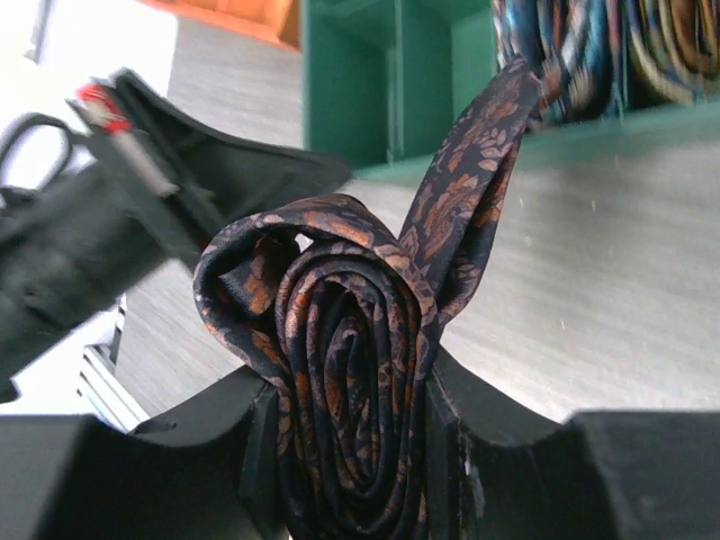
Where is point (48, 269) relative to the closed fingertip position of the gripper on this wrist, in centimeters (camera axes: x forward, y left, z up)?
(4.1, 12.0, 2.0)

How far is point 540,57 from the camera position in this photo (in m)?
0.222

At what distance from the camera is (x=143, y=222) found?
20.0 cm

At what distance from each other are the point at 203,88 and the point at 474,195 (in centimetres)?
48.9

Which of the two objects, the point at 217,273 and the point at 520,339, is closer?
the point at 217,273

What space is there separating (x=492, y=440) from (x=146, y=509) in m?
0.039

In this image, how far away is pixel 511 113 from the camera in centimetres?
12.3

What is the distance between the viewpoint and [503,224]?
1.014 feet

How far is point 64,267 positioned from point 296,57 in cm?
31.1

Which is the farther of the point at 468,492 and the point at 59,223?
the point at 59,223

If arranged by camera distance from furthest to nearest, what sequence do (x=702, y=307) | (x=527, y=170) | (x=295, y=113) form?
(x=295, y=113) > (x=527, y=170) > (x=702, y=307)

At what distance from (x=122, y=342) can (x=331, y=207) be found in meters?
0.626

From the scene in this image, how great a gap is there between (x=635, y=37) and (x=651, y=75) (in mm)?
19

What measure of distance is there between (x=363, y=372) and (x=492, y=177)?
2.22 inches

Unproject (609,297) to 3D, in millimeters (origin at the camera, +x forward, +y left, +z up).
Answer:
(269, -139, -15)

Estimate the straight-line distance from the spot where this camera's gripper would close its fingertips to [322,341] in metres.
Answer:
0.048

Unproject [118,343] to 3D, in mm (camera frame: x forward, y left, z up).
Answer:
(652, 323, -99)

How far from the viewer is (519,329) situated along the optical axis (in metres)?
0.302

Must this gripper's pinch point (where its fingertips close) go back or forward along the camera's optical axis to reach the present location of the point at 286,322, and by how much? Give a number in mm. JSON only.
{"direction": "back", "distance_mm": 49}

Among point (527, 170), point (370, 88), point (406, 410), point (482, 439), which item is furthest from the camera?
point (370, 88)

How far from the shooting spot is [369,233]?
0.324 feet

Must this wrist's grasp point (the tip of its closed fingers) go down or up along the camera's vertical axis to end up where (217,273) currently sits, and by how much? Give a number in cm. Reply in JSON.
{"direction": "up", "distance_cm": 1.9}

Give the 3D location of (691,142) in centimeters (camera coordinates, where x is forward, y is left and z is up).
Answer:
(24.2, -16.7, 6.4)

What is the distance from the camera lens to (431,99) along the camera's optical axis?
1.010ft

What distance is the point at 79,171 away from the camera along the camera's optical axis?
20.1cm

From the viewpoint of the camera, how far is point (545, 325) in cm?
29.2

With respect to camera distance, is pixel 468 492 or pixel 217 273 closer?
pixel 468 492
